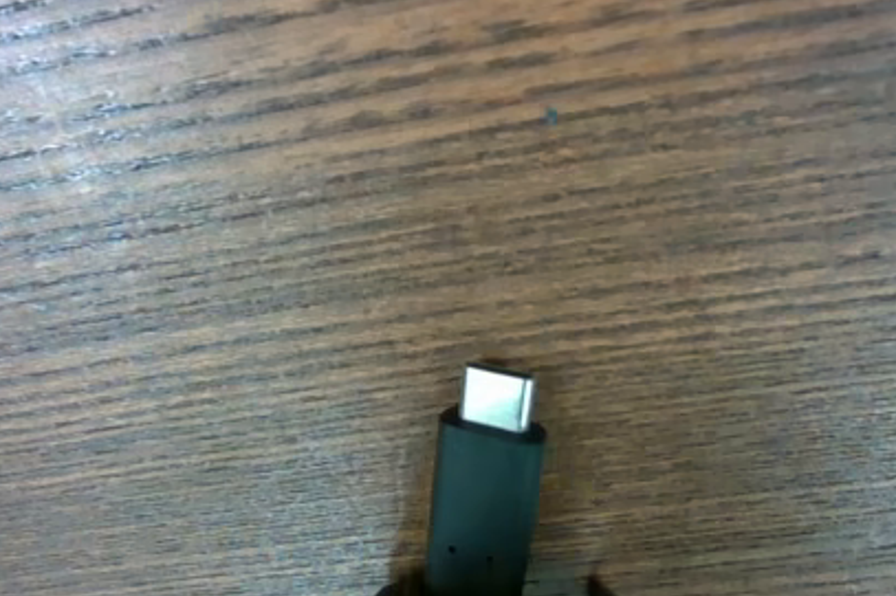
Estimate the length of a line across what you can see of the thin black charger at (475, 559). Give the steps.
Actual size ≈ 1.2 cm
Opposite edges: (428, 555), (527, 565)
Apparent size = sqrt((527 - 428)^2 + (565 - 555)^2) = 100 px
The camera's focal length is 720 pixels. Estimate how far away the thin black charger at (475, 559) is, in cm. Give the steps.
Distance = focal length * actual size / apparent size = 720 * 1.2 / 100 = 8.6 cm
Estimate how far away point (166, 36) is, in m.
0.071
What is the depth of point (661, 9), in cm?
6.8
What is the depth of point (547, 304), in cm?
7.9
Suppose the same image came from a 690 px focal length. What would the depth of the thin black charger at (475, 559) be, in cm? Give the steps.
Distance = focal length * actual size / apparent size = 690 * 1.2 / 100 = 8.3 cm
